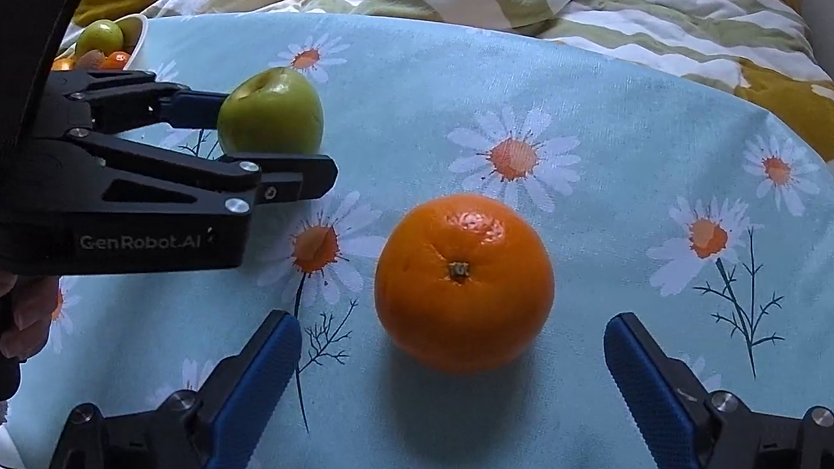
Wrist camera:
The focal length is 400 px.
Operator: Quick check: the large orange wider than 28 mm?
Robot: Yes
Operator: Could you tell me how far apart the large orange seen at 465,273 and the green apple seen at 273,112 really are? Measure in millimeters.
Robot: ~103 mm
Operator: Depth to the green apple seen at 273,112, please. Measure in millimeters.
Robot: ~149 mm
